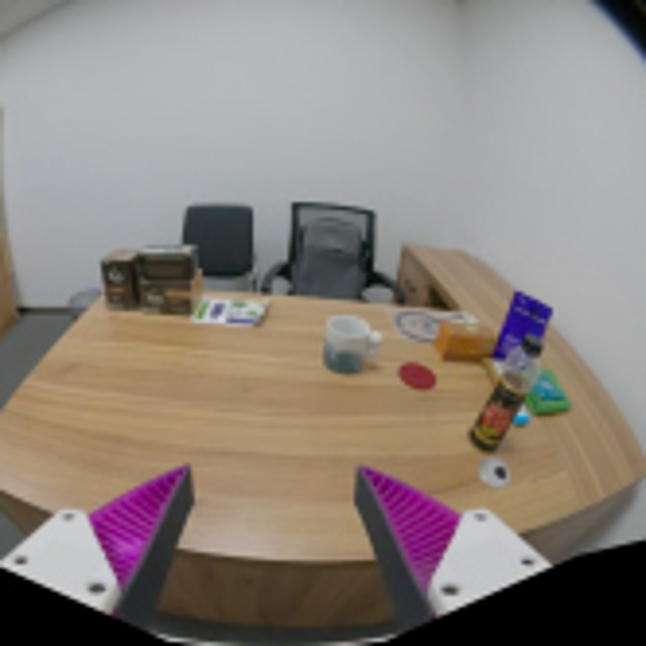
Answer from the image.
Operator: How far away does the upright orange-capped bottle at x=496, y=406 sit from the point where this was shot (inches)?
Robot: 20.6 in
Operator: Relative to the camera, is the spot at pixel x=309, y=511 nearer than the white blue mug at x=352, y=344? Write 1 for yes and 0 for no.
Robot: 1
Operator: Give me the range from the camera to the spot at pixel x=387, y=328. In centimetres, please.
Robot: 91.1 cm
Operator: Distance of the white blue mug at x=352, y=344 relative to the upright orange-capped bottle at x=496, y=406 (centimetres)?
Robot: 30.4 cm
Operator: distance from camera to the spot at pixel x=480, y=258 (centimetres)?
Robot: 178.8 cm
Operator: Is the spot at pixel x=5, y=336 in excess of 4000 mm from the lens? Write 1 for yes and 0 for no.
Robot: 0
